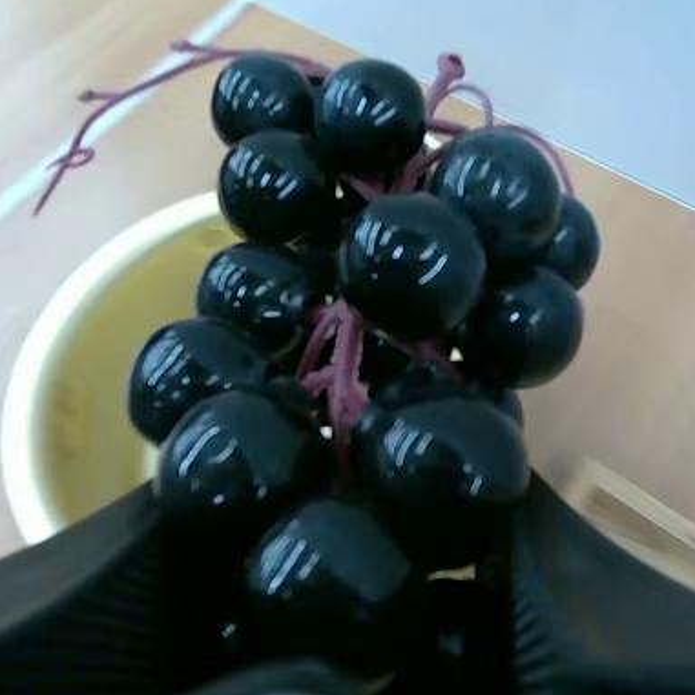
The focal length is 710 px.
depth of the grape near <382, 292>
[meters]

0.099 m or so.

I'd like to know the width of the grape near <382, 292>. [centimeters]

roughly 2.1 cm

